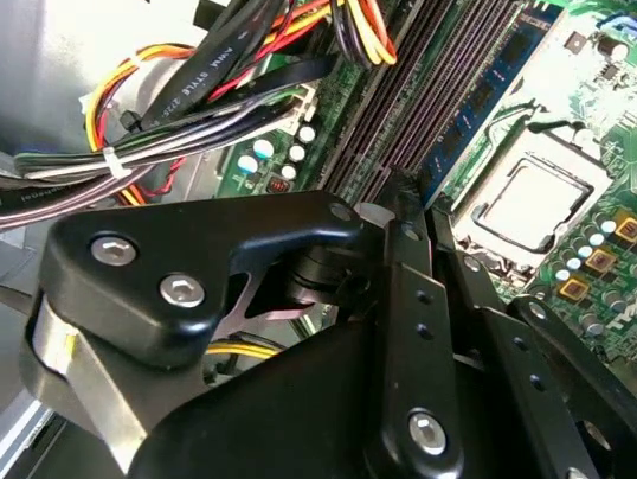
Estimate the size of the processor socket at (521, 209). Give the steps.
Real span ≈ 5.5 cm
Edge pixels: (490, 252), (571, 144)
Span in the image = sqrt((571 - 490)^2 + (252 - 144)^2) = 135 px
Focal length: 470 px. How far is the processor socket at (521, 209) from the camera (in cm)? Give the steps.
Distance from the camera = focal length * real span / span in the image = 470 * 5.5 / 135 = 19.1 cm
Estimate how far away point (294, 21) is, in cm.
12.1
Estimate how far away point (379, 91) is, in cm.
17.1
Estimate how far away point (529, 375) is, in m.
0.084
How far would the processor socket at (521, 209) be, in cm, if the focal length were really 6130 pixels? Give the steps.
Distance from the camera = focal length * real span / span in the image = 6130 * 5.5 / 135 = 249.7 cm
